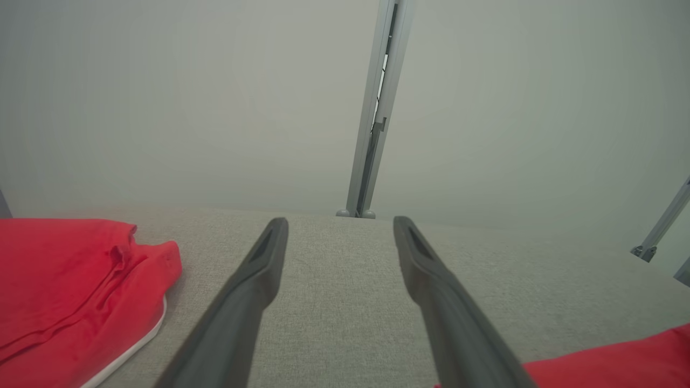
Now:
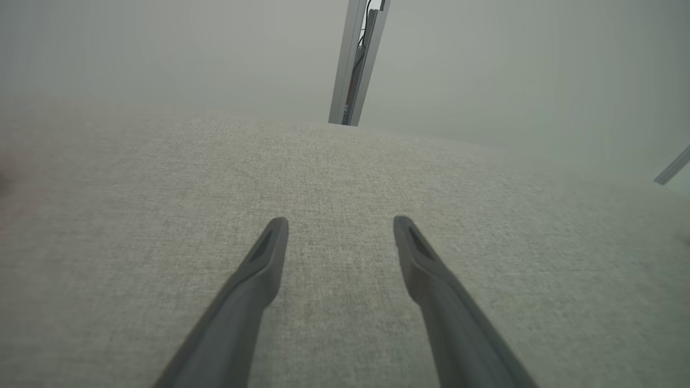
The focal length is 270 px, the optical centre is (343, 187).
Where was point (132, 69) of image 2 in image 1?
[203, 175]
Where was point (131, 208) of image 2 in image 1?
hidden
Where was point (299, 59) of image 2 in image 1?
[324, 164]
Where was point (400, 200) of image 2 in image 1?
[393, 276]
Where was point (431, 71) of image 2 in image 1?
[425, 166]
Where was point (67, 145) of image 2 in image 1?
[204, 247]
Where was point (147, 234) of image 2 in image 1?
hidden
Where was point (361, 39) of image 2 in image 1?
[369, 147]
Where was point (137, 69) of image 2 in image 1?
[206, 175]
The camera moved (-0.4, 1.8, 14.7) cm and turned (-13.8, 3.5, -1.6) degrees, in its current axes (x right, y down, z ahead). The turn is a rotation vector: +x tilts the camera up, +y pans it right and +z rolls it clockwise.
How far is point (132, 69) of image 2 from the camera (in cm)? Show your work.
In image 1: (203, 175)
Lens distortion: too large to triangulate
Estimated depth ≈ 47.3 cm
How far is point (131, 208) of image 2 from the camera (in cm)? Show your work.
In image 1: hidden, so can't triangulate
Estimated depth ≈ 13.5 cm
